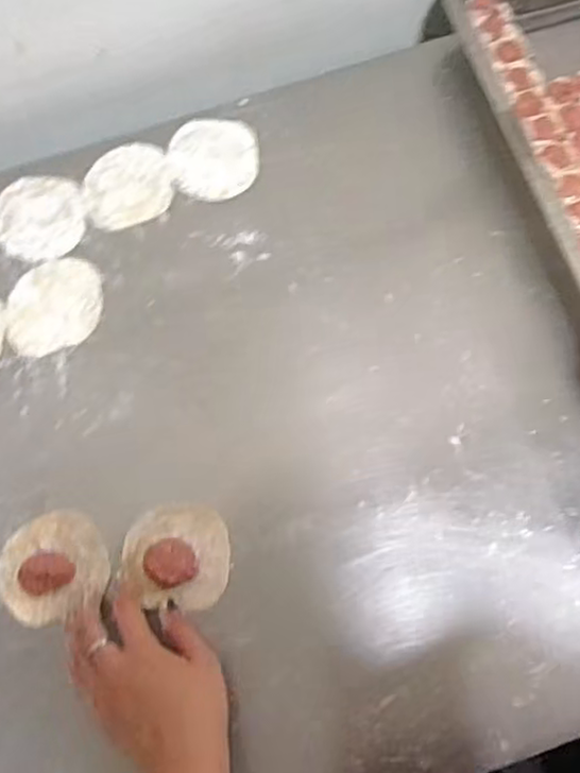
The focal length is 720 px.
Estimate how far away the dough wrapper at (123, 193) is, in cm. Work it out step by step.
Opposite edges: (81, 187), (174, 187)
Actual size ≈ 8.4 cm
Apparent size = 174 - 81 = 93 px
Depth = focal length × actual size / apparent size = 720 × 8.4 / 93 = 65.0 cm
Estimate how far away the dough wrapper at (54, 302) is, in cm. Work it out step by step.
Opposite edges: (52, 260), (52, 356)
Actual size ≈ 8.3 cm
Apparent size = 356 - 260 = 96 px
Depth = focal length × actual size / apparent size = 720 × 8.3 / 96 = 62.3 cm
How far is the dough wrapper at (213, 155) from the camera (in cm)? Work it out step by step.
Opposite edges: (166, 160), (260, 160)
Actual size ≈ 8.6 cm
Apparent size = 260 - 166 = 94 px
Depth = focal length × actual size / apparent size = 720 × 8.6 / 94 = 65.9 cm
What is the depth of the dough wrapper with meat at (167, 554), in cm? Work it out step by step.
Opposite edges: (119, 560), (231, 560)
Actual size ≈ 8.4 cm
Apparent size = 231 - 119 = 112 px
Depth = focal length × actual size / apparent size = 720 × 8.4 / 112 = 54.0 cm
